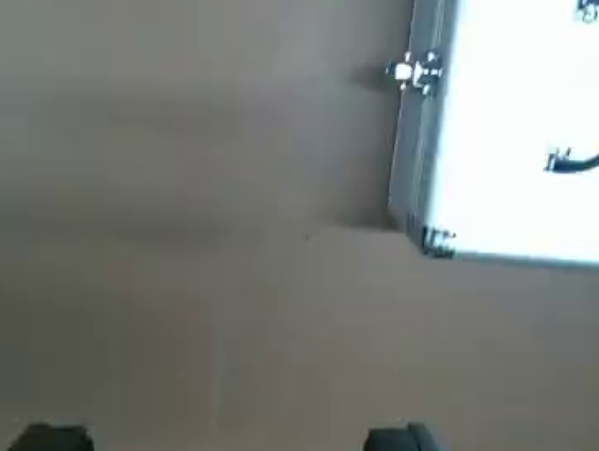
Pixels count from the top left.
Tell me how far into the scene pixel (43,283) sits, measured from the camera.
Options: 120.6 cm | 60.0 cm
60.0 cm
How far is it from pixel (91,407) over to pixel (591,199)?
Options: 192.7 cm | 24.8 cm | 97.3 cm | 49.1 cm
49.1 cm
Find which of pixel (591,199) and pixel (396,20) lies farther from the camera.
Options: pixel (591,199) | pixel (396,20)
pixel (396,20)
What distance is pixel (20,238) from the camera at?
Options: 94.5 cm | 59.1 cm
59.1 cm
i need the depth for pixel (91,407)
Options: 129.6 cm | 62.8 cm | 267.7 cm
62.8 cm
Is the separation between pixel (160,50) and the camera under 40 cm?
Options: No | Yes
No
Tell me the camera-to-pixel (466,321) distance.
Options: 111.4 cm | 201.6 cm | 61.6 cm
61.6 cm
